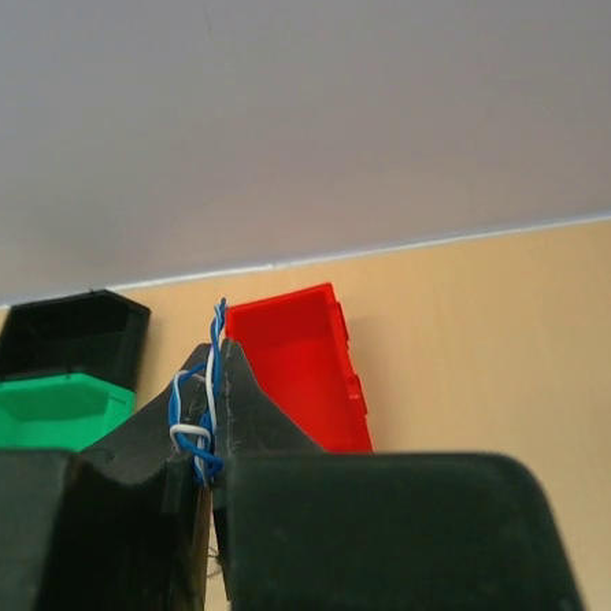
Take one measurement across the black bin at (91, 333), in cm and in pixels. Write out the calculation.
Actual span ~ 17.6 cm
Edge pixels: (0, 335), (143, 341)
Span in pixels = sqrt((143 - 0)**2 + (341 - 335)**2) = 143 px
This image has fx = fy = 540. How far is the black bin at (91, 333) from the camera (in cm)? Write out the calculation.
Depth = focal length * actual span / span in pixels = 540 * 17.6 / 143 = 66.5 cm
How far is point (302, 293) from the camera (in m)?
0.570
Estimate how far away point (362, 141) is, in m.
0.560
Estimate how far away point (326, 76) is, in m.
0.505
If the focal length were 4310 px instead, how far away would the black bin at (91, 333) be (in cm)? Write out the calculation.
Depth = focal length * actual span / span in pixels = 4310 * 17.6 / 143 = 530.5 cm
